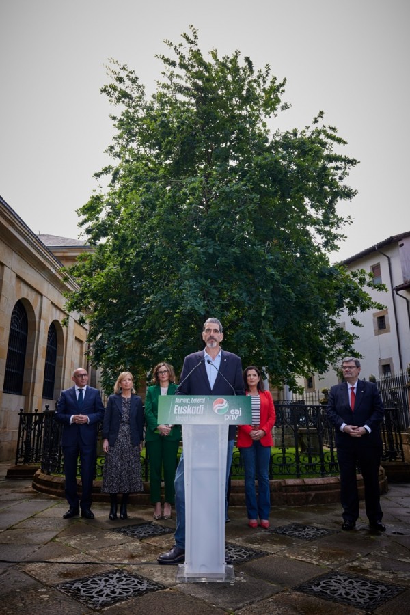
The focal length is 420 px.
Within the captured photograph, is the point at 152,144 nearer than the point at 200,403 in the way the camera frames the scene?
No

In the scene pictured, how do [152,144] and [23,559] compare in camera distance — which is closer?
[23,559]

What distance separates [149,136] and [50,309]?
10.3m

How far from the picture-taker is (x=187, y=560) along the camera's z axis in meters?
3.71

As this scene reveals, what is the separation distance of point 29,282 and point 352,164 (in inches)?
503

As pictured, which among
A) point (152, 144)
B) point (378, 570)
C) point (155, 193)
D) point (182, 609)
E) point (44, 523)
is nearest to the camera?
point (182, 609)

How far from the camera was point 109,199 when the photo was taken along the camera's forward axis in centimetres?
1246

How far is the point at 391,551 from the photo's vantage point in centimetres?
455

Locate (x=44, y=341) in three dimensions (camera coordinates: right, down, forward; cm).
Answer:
(-708, 150, 1853)

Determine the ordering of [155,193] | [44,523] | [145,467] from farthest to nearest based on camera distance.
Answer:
1. [155,193]
2. [145,467]
3. [44,523]

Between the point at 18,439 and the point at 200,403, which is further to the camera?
the point at 18,439

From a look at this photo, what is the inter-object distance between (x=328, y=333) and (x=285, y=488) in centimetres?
541

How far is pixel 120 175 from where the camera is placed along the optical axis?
41.2 ft

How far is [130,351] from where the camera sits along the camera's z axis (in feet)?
35.6

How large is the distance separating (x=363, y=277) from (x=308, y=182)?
4021mm

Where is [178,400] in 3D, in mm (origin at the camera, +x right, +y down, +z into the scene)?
(-227, 803, 3611)

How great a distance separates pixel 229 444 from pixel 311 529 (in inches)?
73.0

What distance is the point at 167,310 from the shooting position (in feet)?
32.1

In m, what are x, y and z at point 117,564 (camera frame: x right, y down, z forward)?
(-0.86, 2.51, 4.09)

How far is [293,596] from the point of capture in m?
3.38

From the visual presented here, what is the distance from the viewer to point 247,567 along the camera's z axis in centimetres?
404

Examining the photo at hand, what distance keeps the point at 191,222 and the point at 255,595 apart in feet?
27.2

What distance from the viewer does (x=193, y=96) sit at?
499 inches
